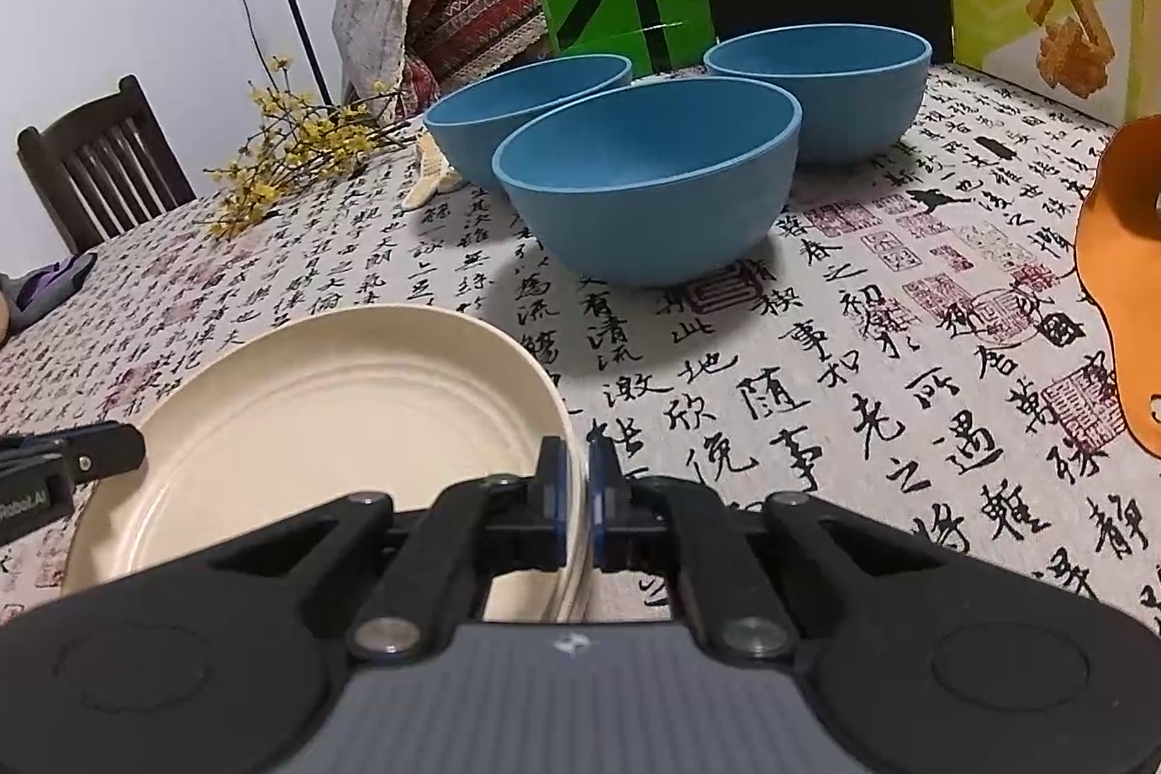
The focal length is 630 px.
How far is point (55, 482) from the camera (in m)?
0.132
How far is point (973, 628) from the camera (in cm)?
4.9
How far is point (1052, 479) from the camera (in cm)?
15.7
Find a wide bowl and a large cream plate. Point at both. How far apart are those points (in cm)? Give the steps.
Wide bowl: at (635, 195), depth ≈ 23.5 cm
Large cream plate: at (402, 400), depth ≈ 21.1 cm
Gap across the image ≈ 11.2 cm
Depth gap = 23.5 - 21.1 = 2.4 cm
Distance = sqrt(gap across the image^2 + depth gap^2) = sqrt(11.2^2 + 2.4^2) = 11.5 cm
